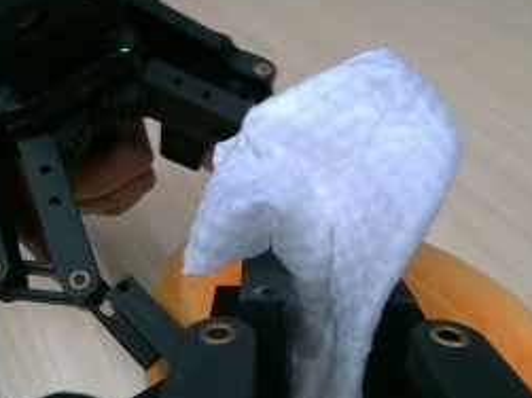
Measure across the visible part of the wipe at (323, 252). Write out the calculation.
Actual span ≈ 3.9 cm
Endpoints: (198, 211), (399, 278)
Span in the image = √((399 − 198)² + (278 − 211)²) = 212 px
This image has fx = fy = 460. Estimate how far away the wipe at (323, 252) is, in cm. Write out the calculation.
Distance = focal length × actual span / span in the image = 460 × 3.9 / 212 = 8.5 cm
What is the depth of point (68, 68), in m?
0.131
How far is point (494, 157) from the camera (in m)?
0.310
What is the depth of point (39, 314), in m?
0.246
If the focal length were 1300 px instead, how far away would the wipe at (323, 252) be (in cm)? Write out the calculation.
Distance = focal length × actual span / span in the image = 1300 × 3.9 / 212 = 23.9 cm
